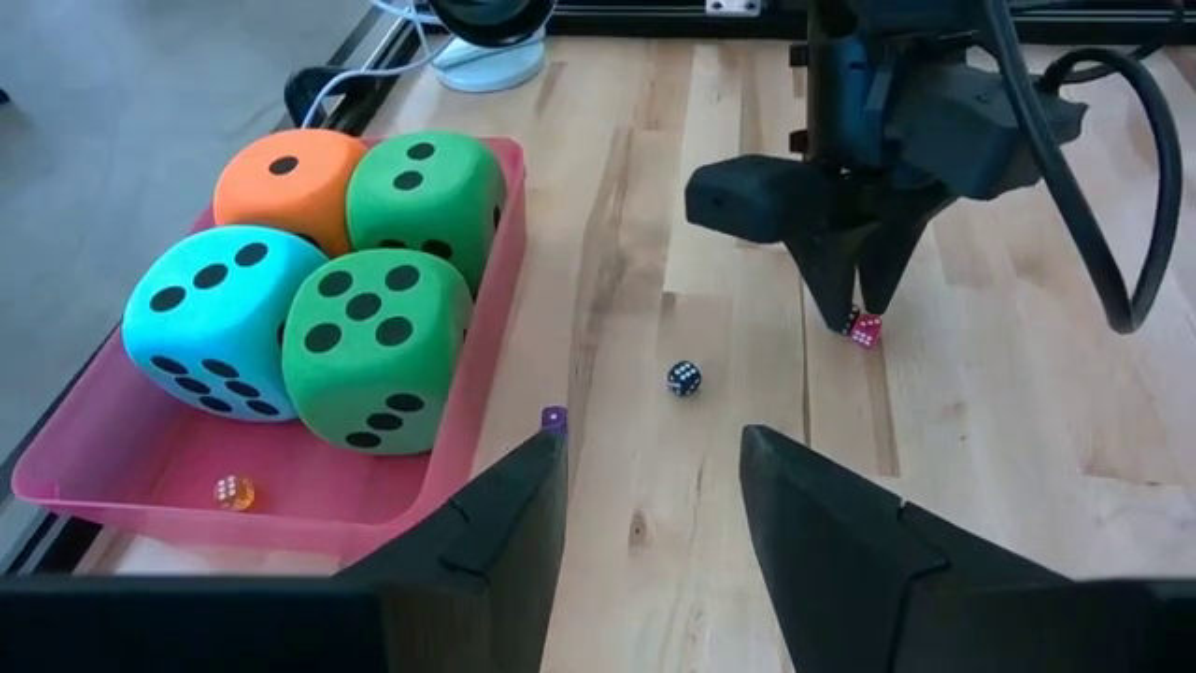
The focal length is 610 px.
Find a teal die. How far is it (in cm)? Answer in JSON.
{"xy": [221, 320], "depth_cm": 28.4}
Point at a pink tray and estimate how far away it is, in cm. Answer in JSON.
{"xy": [469, 436], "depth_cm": 31.1}
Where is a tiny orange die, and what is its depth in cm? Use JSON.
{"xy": [230, 490], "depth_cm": 30.3}
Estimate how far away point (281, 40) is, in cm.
244.0
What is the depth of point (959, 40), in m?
0.244
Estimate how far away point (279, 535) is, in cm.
27.0
